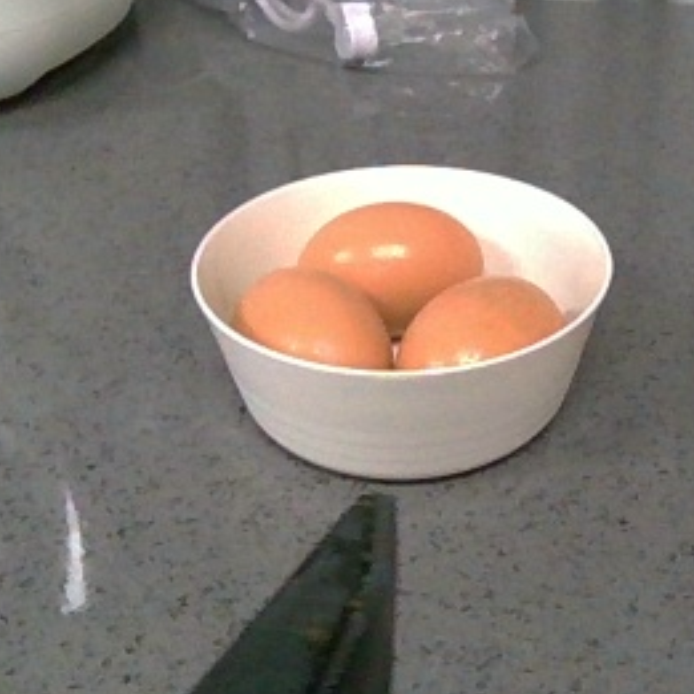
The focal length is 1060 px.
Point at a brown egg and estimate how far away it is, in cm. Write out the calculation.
Pixel: (304, 315)
Edges: (242, 297), (386, 333)
Span in pixels = √((386 - 242)² + (333 - 297)²) = 148 px
True span ≈ 4.3 cm
Depth = focal length · true span / span in pixels = 1060 · 4.3 / 148 = 30.8 cm
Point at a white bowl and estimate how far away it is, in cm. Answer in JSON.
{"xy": [405, 424], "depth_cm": 27.0}
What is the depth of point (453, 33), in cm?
58.4
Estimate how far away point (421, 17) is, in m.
0.58
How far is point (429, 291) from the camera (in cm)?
32.0
